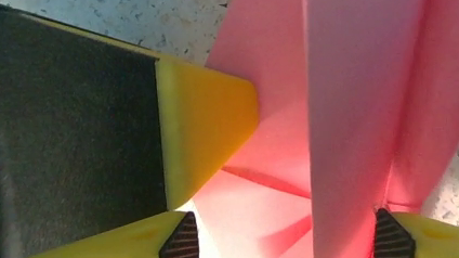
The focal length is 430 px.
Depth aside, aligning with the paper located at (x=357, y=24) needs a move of 0.020 m right and 0.032 m up.
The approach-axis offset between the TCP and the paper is 0.044 m.
